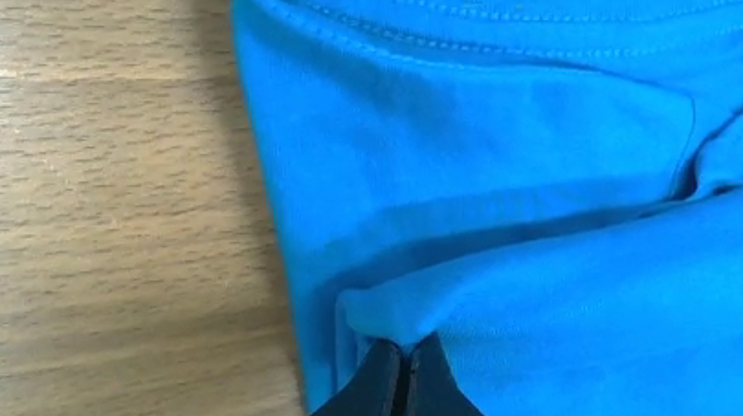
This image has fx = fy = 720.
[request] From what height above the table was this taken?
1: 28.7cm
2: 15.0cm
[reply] 2: 15.0cm
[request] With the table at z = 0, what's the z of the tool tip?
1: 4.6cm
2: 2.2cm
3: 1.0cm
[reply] 2: 2.2cm
